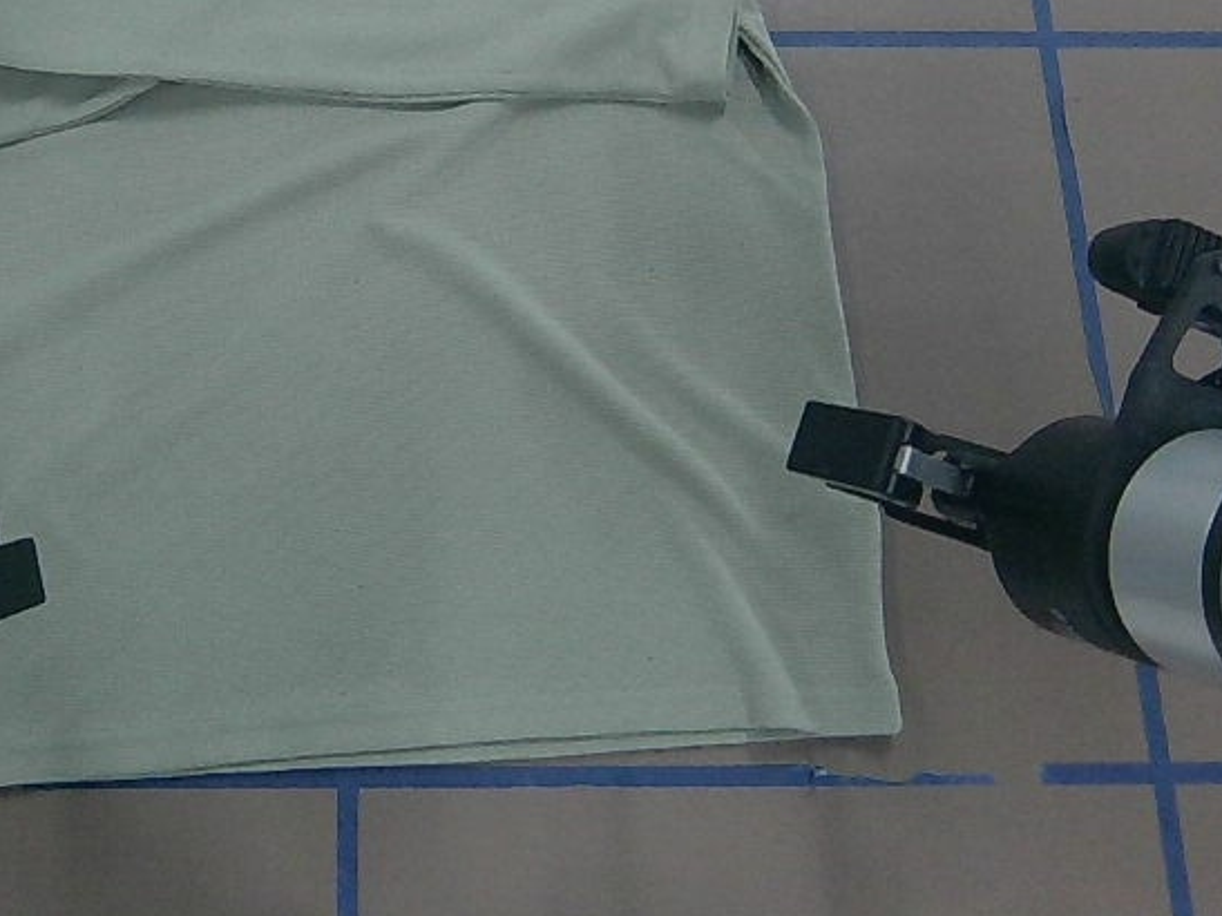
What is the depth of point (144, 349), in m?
0.832
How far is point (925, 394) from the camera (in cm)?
82.7
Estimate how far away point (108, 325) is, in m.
0.832
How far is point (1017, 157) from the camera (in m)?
0.875
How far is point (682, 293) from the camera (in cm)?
84.5
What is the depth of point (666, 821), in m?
0.755
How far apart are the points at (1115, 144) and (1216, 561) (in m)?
0.513
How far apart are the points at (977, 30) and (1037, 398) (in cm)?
21.8
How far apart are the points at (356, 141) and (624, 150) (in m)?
0.150
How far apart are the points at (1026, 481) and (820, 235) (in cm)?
35.3
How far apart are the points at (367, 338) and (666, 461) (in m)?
0.169
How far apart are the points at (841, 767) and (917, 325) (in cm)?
23.6
